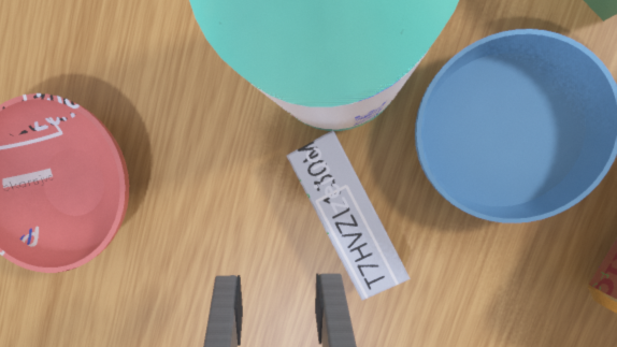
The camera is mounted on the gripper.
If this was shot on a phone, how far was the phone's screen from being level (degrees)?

around 5°

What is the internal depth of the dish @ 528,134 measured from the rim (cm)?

around 1.7 centimetres

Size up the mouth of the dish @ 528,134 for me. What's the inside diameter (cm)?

around 7.6 centimetres

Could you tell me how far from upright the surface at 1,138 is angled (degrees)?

around 35°

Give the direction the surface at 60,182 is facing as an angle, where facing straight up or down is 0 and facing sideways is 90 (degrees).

around 0°

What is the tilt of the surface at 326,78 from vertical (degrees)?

around 29°

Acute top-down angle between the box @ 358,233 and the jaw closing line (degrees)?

around 63°

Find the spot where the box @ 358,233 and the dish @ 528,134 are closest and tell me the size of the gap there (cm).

around 2.7 centimetres

